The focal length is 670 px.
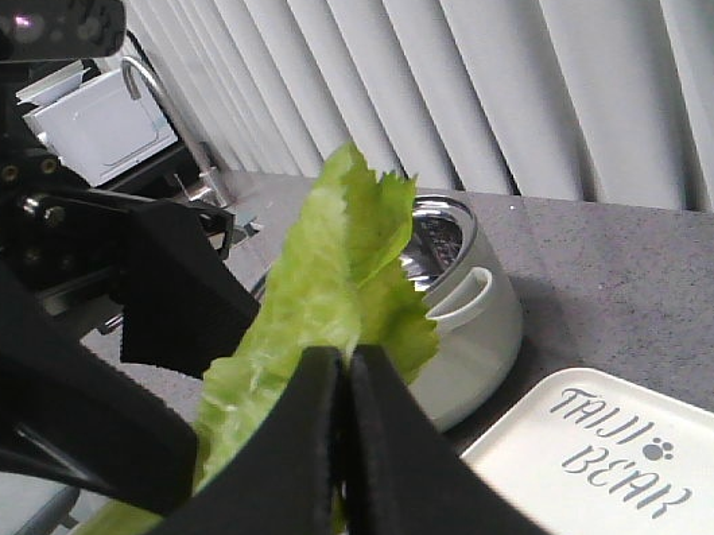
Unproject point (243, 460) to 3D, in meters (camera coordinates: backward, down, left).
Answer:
(-0.080, 0.023, 0.014)

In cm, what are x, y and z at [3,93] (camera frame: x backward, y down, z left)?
(-20.4, -5.4, 11.0)

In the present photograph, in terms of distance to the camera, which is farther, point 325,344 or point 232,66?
point 232,66

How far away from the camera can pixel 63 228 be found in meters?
0.206

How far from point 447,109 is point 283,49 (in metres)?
0.306

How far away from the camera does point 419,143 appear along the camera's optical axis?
1033 millimetres

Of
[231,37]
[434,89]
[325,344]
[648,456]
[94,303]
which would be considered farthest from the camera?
[231,37]

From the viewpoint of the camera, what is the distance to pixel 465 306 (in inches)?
19.34

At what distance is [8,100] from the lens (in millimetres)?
211

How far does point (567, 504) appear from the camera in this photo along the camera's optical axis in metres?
0.464

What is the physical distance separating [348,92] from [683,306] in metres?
0.614

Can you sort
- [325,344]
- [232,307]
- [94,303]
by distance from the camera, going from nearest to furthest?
[325,344]
[232,307]
[94,303]

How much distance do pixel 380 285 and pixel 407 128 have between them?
3.013ft

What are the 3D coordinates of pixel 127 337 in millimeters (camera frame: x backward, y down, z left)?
(-220, 23, 76)

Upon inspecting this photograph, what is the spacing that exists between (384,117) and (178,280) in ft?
2.843

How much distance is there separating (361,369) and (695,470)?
16.39 inches

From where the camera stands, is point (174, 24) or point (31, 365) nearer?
point (31, 365)

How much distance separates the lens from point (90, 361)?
153 millimetres

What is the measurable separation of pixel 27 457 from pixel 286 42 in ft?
3.167

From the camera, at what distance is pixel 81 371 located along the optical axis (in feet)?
0.492

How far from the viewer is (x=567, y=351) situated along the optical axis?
1.965ft

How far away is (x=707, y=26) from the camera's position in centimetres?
56.7

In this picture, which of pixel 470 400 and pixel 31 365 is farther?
pixel 470 400
